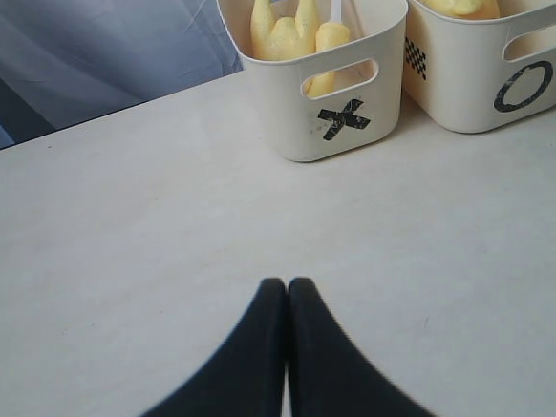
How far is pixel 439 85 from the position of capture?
506 millimetres

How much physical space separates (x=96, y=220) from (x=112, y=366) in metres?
0.187

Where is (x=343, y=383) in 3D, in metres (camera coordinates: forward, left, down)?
(0.073, -0.010, 0.026)

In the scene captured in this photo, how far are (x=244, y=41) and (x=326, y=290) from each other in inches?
12.86

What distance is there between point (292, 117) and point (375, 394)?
431 mm

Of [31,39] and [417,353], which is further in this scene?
[31,39]

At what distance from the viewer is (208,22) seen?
0.780 meters

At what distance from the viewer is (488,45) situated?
1.414 ft

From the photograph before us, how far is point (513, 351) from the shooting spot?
36.5 centimetres

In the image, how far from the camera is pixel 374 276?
43.0 cm

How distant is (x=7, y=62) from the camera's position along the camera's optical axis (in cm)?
85.1

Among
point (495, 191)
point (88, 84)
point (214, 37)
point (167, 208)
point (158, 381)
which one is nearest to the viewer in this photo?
point (158, 381)

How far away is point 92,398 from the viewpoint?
40.8 centimetres

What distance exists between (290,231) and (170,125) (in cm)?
26.8

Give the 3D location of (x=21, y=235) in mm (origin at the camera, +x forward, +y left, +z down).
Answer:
(556, 297, 30)

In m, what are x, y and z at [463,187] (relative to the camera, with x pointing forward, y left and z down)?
(0.477, -0.188, -0.021)

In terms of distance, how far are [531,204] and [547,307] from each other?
10.9 centimetres

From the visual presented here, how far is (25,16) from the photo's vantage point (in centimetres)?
77.3

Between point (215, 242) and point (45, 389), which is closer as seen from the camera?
point (45, 389)

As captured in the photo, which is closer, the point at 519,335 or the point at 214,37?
the point at 519,335

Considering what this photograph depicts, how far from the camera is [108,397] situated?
1.331 feet

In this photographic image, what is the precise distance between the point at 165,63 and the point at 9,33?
26.2 cm

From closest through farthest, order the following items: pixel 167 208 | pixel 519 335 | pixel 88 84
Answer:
pixel 519 335, pixel 167 208, pixel 88 84
